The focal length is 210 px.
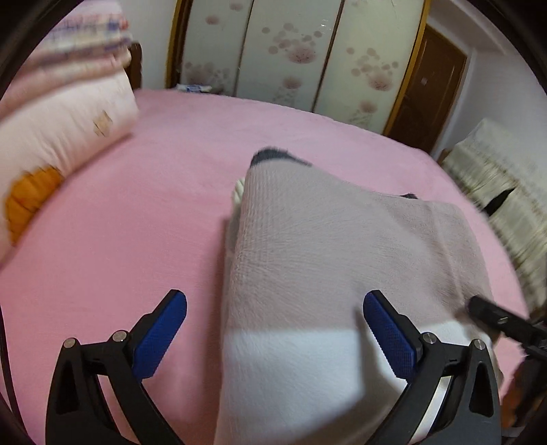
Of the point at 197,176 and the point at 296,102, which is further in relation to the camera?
the point at 296,102

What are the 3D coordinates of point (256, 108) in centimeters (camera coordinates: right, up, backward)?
(-7.8, 60.5, -90.9)

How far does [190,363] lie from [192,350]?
0.015 meters

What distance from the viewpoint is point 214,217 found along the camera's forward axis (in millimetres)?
327

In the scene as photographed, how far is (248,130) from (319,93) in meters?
1.214

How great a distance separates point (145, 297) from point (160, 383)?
108mm

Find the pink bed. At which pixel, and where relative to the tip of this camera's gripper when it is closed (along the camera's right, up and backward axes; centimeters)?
[154,205], offset (-20.6, 8.0, -19.5)

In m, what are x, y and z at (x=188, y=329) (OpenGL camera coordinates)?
(-0.090, -0.104, -0.195)

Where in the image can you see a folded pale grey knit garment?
[325, 246]

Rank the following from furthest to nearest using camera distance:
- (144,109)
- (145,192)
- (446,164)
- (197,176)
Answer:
1. (446,164)
2. (144,109)
3. (197,176)
4. (145,192)

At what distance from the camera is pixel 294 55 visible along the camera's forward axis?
1239mm

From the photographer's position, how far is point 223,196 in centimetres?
37.2

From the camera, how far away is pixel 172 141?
530 millimetres

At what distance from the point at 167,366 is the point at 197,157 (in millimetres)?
453

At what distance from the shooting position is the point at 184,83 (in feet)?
4.885

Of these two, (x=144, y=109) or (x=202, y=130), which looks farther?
(x=144, y=109)

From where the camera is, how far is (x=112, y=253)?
9.59 inches

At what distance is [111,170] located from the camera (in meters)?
0.381

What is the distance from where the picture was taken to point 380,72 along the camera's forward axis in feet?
3.938
